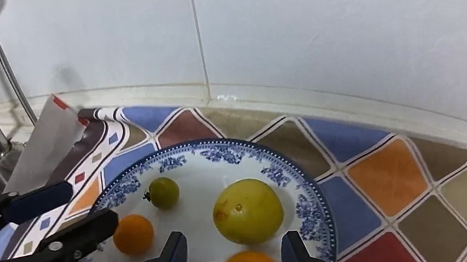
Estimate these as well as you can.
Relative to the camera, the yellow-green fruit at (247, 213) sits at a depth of 164 millimeters.
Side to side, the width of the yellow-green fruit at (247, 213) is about 47 millimeters.
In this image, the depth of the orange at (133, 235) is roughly 180 millimeters.
